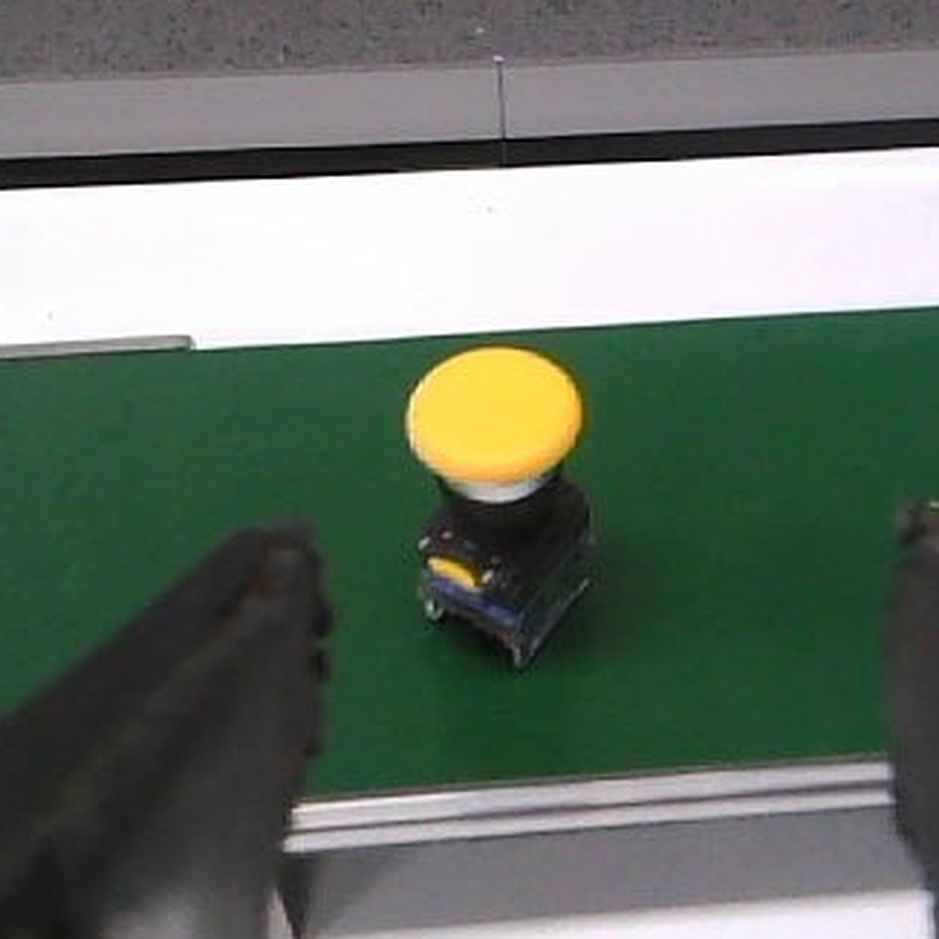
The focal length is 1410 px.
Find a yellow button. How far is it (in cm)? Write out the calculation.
Position in the image: (495, 414)
Edges: (408, 416), (582, 416)
Apparent size = 582 - 408 = 174 px
Actual size ≈ 3.8 cm
Distance = focal length * actual size / apparent size = 1410 * 3.8 / 174 = 30.8 cm
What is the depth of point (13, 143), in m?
0.58
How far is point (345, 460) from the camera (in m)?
0.39
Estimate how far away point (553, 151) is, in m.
0.60
